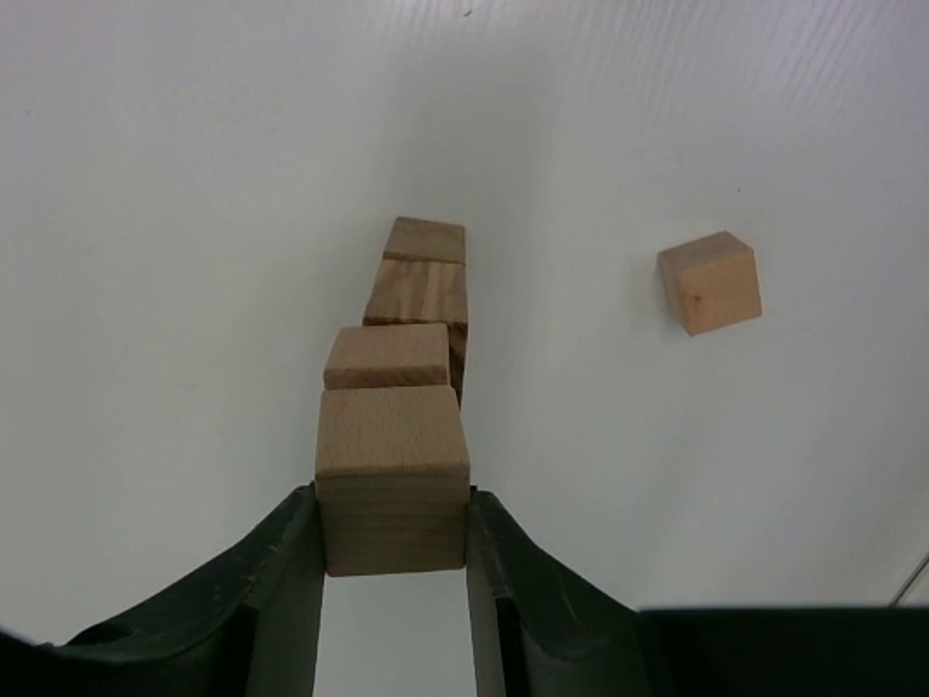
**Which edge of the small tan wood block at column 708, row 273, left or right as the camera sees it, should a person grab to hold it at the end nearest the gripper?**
left

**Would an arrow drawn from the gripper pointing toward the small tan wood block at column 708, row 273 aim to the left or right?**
right

